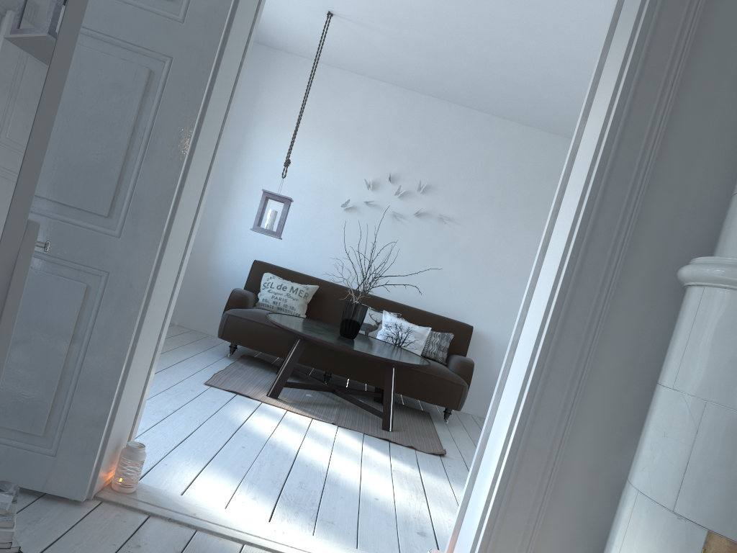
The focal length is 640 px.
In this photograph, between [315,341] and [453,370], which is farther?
[453,370]

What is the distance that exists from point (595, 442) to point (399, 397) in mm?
3839

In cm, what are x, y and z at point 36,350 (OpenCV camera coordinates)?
(-106, 20, 204)

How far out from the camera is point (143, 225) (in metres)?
2.06

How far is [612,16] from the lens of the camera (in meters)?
2.40

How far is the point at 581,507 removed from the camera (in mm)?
2175

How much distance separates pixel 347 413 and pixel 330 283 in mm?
1655

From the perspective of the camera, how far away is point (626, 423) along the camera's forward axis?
2168 millimetres

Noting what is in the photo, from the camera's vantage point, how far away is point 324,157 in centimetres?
612

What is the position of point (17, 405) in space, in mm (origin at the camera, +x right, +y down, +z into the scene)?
(-1123, 374, 2043)

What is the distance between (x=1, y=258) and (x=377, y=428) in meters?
3.27

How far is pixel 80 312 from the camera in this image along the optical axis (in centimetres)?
206

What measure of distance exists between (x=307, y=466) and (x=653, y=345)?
1775 millimetres

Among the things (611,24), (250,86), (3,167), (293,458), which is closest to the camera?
(3,167)

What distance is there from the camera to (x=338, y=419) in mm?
4346

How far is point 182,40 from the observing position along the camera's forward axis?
2042mm

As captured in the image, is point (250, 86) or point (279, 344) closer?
point (279, 344)

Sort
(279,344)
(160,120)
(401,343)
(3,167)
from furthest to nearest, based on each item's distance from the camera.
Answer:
(401,343), (279,344), (160,120), (3,167)

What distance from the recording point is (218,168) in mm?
6126

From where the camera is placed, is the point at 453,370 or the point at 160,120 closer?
the point at 160,120

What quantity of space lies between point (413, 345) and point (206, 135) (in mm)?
3610

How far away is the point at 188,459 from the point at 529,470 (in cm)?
149

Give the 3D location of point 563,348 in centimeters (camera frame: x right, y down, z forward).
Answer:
(64, 20, 211)
